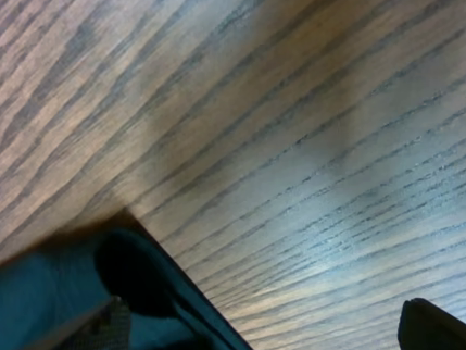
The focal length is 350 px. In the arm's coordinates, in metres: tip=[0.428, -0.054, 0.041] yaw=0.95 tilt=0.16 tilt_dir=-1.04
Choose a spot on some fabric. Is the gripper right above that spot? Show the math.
Fabric: at (2, 312)
Where the gripper would land: (272, 212)
Offset right in the picture ≈ -0.120 m
Offset up in the picture ≈ -0.052 m
Picture right, in the arm's axes = (cos(yaw), sin(yaw)) = (cos(0.95), sin(0.95)) = (0.582, 0.813)
Picture up, in the arm's axes = (-sin(yaw), cos(yaw)) = (-0.813, 0.582)
Move = offset right × picture right + offset up × picture up = -0.120 × (0.582, 0.813) + (-0.052) × (-0.813, 0.582) = (-0.028, -0.128) m
New position = tip + move = (0.428, -0.054) + (-0.028, -0.128) = (0.400, -0.182) m
Distance to move = √((-0.028)² + (-0.128)²) = 0.131 m
Lined up (within 0.02 m)? 0.131 ≥ 0.02, so no
